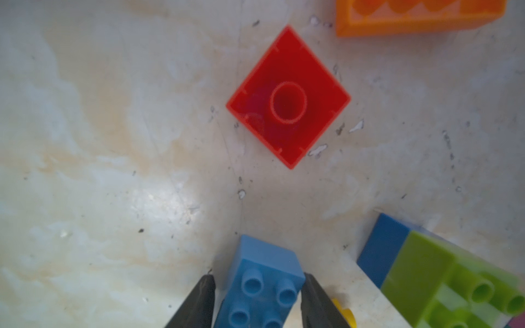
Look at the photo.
Input: Should a gripper that must stay clear of the red brick at (288, 100) avoid moving right from the lime brick at (420, 270), as seen by the camera?
(A) yes
(B) no
Output: (B)
Input: To check whether a tray fits between them, you run a ruler from the dark blue brick at (381, 247) toward the light blue brick at (264, 284). Which way in the picture does it point, right or left?
(A) right
(B) left
Output: (B)
Input: In pixel coordinates with the origin at the top-left and y increasing downward, which has the larger y value: the lime brick at (420, 270) or the red brick at (288, 100)?
(A) the lime brick
(B) the red brick
Output: (A)
Input: Suppose the frame gets spun around a half turn. Would the dark blue brick at (381, 247) then be to the right or left of the light blue brick at (264, 284)?
(A) right
(B) left
Output: (B)
Input: Sweeping upward from the bottom border of the picture, would the red brick at (288, 100) be reached after the light blue brick at (264, 284)?
(A) yes
(B) no
Output: (A)
Input: Which way, left or right in the image, would the red brick at (288, 100) be shoved if the lime brick at (420, 270) were pushed straight into it?
(A) right
(B) left
Output: (B)
